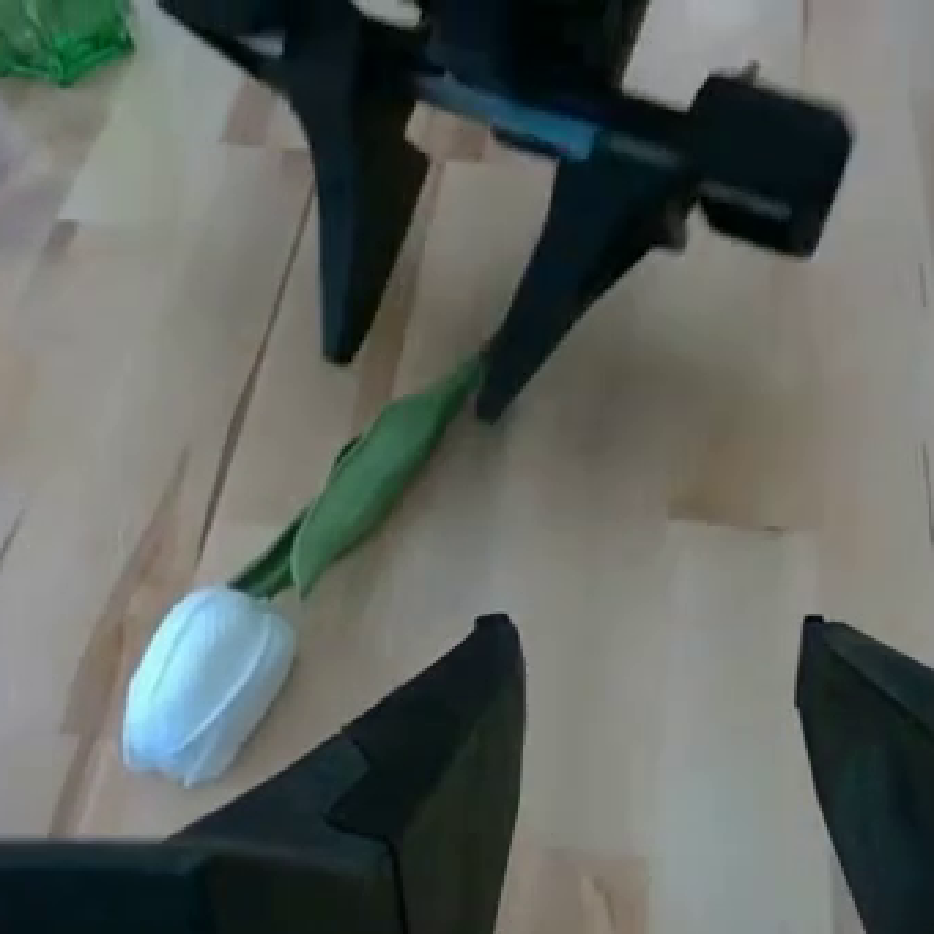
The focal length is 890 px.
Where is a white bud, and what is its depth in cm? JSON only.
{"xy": [209, 675], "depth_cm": 20.8}
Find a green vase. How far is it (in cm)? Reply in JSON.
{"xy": [45, 39], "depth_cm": 33.3}
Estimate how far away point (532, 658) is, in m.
0.240
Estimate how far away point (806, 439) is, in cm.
27.5
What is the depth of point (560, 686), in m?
0.236
